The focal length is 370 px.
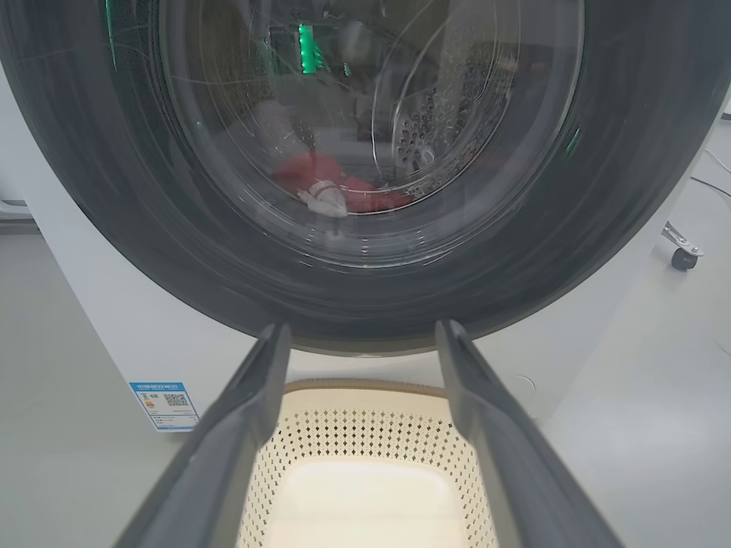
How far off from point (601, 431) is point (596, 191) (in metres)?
0.516

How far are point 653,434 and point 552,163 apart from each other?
0.612 meters

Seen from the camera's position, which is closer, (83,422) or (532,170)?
(532,170)

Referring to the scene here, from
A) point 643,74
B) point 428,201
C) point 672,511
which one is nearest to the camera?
point 643,74

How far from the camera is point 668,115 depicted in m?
0.257

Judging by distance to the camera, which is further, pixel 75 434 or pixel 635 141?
pixel 75 434

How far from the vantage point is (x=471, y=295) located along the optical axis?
0.345 m

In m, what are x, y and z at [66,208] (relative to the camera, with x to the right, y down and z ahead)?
(-0.269, -0.060, 0.325)

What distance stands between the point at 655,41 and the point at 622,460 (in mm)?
610

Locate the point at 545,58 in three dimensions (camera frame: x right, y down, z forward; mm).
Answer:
(138, -166, 289)

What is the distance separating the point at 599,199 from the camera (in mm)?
297

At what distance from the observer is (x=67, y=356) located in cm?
52.2

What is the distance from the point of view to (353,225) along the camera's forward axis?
14.71 inches

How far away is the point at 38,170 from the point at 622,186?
47.3 cm

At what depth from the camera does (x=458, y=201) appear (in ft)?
1.141

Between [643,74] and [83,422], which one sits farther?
[83,422]

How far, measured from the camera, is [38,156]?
0.291 meters

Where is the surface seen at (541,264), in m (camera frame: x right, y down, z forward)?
(0.155, -0.008, 0.328)

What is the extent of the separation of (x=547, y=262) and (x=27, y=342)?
70.4 centimetres

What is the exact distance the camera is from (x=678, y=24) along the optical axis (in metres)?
0.232

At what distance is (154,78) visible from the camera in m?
0.283

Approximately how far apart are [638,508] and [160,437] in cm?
68.9

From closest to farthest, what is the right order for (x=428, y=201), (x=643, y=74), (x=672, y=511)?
(x=643, y=74) < (x=428, y=201) < (x=672, y=511)
